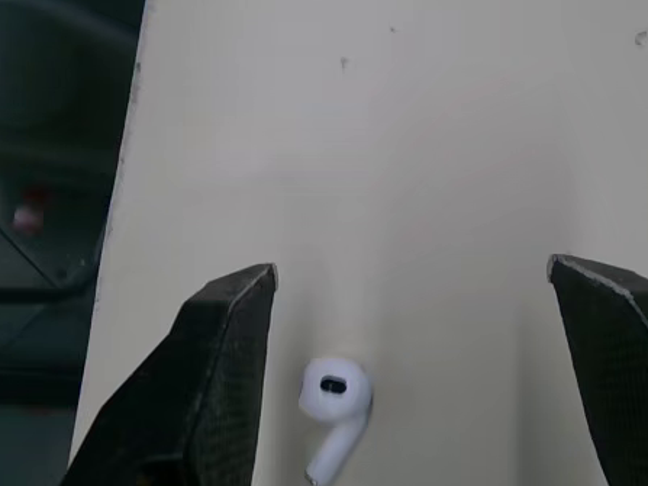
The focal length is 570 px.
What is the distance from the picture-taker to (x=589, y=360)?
8.7 centimetres

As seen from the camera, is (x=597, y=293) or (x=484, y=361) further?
(x=484, y=361)

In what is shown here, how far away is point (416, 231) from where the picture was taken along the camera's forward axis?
0.143m

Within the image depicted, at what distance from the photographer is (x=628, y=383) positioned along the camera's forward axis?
0.072 meters

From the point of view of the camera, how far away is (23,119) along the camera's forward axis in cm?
28.9

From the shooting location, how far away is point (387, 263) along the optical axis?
5.62 inches

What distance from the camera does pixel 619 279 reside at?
81mm

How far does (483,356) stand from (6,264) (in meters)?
0.949

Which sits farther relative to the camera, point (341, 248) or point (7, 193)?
point (7, 193)

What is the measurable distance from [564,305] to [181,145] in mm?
100

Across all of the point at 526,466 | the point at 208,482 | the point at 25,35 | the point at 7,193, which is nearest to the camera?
the point at 208,482

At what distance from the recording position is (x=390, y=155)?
0.143 meters

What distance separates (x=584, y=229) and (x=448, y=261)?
0.036m

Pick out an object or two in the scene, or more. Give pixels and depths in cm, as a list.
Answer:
- loose earbud [332, 411]: 13.9 cm

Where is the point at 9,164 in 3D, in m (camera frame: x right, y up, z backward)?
(-0.161, 0.040, -0.301)

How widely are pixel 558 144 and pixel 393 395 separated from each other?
7.7cm

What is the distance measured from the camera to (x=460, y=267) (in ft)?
0.466

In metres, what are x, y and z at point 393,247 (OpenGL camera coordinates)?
(0.018, -0.001, -0.143)
